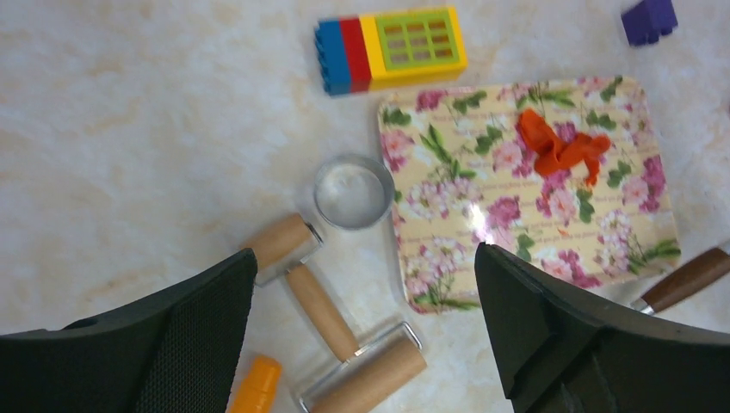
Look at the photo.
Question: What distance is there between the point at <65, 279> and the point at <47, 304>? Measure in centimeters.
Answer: 2.4 centimetres

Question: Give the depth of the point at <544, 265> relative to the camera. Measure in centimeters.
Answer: 37.1 centimetres

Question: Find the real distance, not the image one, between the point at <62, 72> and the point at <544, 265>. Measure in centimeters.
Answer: 49.4 centimetres

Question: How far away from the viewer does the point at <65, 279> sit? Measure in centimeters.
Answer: 31.7 centimetres

